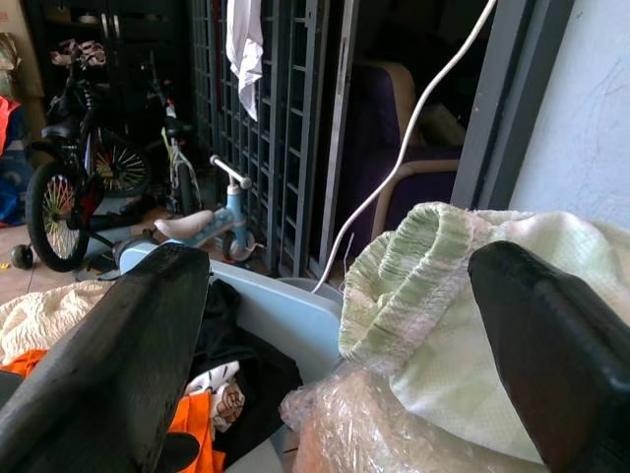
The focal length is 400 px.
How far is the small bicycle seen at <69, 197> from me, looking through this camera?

About 154.5 cm.

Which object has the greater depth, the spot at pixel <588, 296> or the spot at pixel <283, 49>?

The spot at pixel <283, 49>.

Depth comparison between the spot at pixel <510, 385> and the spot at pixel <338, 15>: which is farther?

The spot at pixel <338, 15>.

